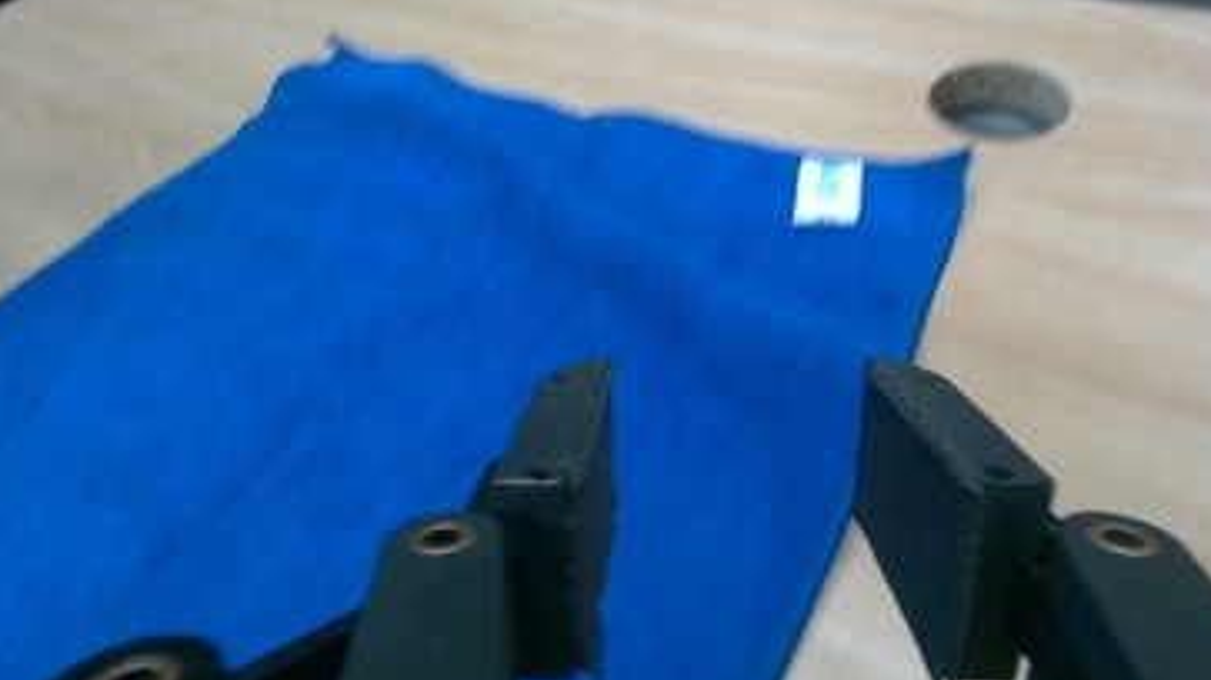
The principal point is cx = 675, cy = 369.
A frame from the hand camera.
Relative to the camera, where is the small white label? Axes are x right, y down, z forward; units are m.
Answer:
(0.054, -0.066, 0.250)
